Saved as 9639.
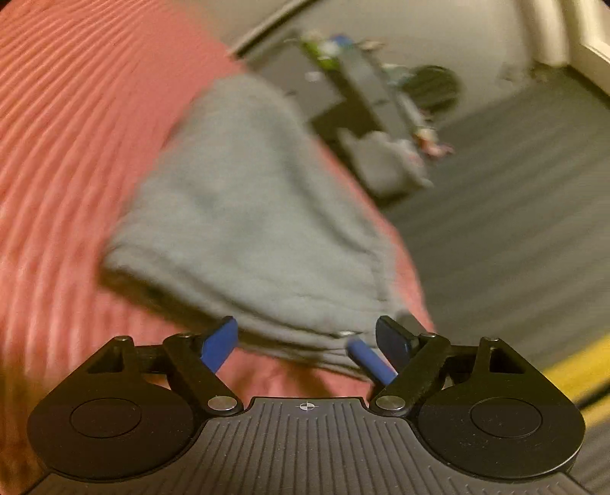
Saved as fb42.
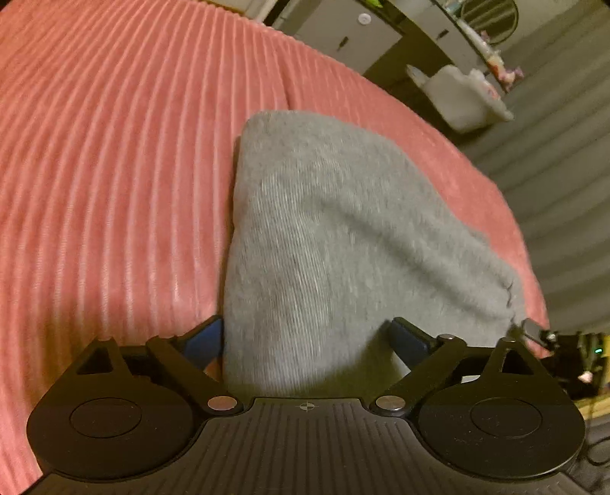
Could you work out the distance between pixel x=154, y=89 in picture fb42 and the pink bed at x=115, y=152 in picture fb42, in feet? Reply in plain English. I get 0.2ft.
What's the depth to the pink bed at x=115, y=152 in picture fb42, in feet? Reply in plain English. It's about 0.4ft away.
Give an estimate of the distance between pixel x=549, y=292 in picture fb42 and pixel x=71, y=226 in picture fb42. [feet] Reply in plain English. I get 5.1ft.
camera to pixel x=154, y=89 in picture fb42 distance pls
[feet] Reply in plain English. It's about 0.5ft away.
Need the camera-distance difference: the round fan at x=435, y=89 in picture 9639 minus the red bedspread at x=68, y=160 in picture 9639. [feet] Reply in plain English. Around 4.7ft deeper.
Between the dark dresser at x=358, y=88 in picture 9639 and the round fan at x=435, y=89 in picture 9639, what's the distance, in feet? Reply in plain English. My estimate is 2.4ft.
